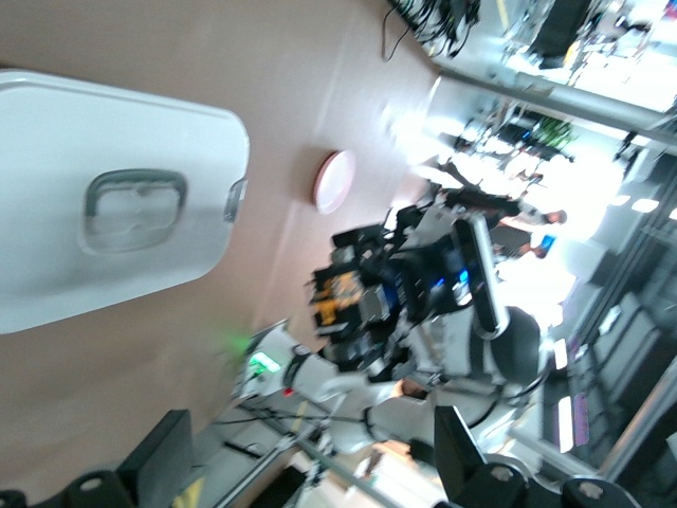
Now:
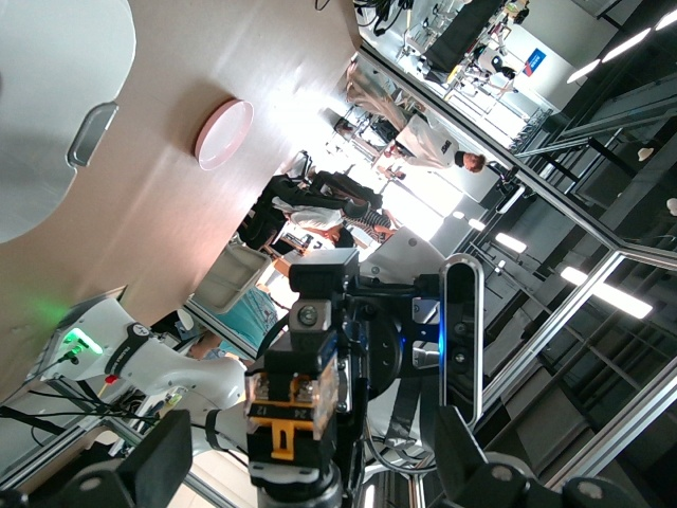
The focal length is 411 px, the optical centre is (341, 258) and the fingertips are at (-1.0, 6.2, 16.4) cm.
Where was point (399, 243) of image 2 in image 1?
[430, 218]
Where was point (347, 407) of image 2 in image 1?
[384, 318]
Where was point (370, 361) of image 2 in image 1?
[405, 294]
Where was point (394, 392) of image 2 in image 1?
[463, 337]
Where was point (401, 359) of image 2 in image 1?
[436, 295]
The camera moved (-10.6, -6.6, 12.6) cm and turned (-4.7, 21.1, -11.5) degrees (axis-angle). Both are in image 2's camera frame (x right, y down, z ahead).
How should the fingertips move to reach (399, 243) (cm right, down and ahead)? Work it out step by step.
In image 1: (430, 218)
Lens distortion: small
Without the rotation = (430, 218) rotated by (4.7, -21.1, 11.5) degrees = (287, 188)
Shift in x = 287 - 399 = -112 px
Pixels from centre = 287 - 341 = -54 px
Depth = (focal length * move right - pixels from centre * move ahead) / shift = (411 * (-10.6) - (-54) * 12.6) / (-112) = (-4356.6 - (-680.4)) / (-112) = -3676.2 / (-112) = 32.8 cm
Right of the camera = (x - centre x) * depth / focal length = (399 - 341) * 32.8 / 411 = 4.6 cm
Down from the camera = (y - centre y) * depth / focal length = (243 - 258) * 32.8 / 411 = -1.2 cm
From the fingertips = (right, down, depth) - fingertips = (4.6, -1.2, 32.8) - (-1.0, 6.2, 16.4) = (5.6, -7.4, 16.4) cm
Between the fingers? no
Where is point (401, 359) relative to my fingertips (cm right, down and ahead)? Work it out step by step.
In image 1: (436, 295)
Lens distortion: small
Without the rotation = (436, 295) rotated by (4.7, -21.1, 11.5) degrees = (278, 263)
Shift in x = 278 - 401 = -123 px
Pixels from centre = 278 - 341 = -63 px
Depth = (focal length * move right - pixels from centre * move ahead) / shift = (411 * (-10.6) - (-63) * 12.6) / (-123) = (-4356.6 - (-793.8)) / (-123) = -3562.8 / (-123) = 29.0 cm
Right of the camera = (x - centre x) * depth / focal length = (401 - 341) * 29.0 / 411 = 4.2 cm
Down from the camera = (y - centre y) * depth / focal length = (359 - 258) * 29.0 / 411 = 7.1 cm
From the fingertips = (right, down, depth) - fingertips = (4.2, 7.1, 29.0) - (-1.0, 6.2, 16.4) = (5.2, 0.9, 12.6) cm
Between the fingers? no
